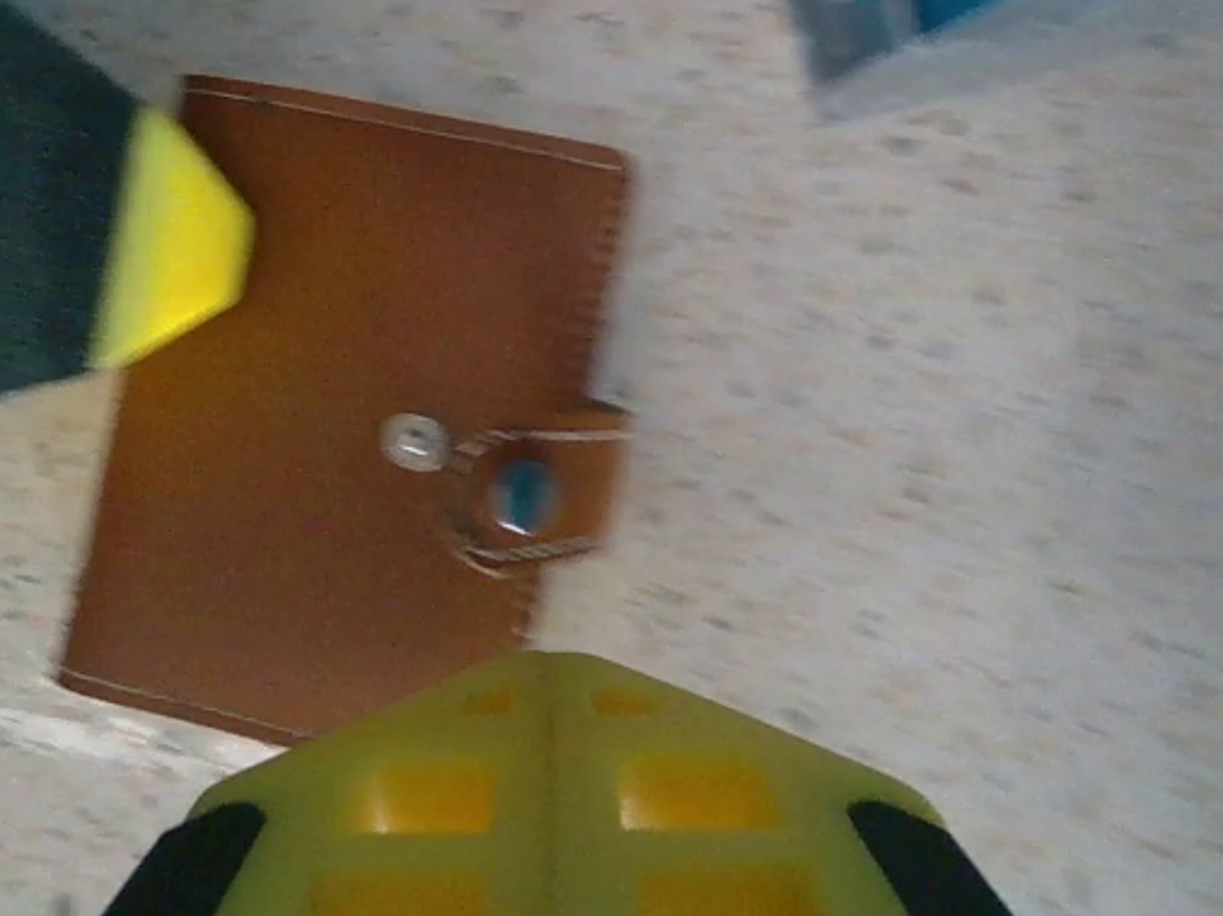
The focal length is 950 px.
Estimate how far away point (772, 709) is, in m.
0.17
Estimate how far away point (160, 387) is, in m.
0.16
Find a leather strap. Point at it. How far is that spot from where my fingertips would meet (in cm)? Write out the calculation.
Where the fingertips would meet: at (551, 702), depth ≈ 9.3 cm
Leather strap: at (578, 443), depth ≈ 15.5 cm
Ahead = object depth - fingertip depth = 15.5 - 9.3 = 6.2 cm
Right of the fingertips ≈ 0.5 cm
Down from the fingertips ≈ -1.9 cm
Total distance = √(ahead² + right² + down²) = √(6.2² + 0.5² + (-1.9)²) = 6.5 cm
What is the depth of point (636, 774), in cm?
7.0
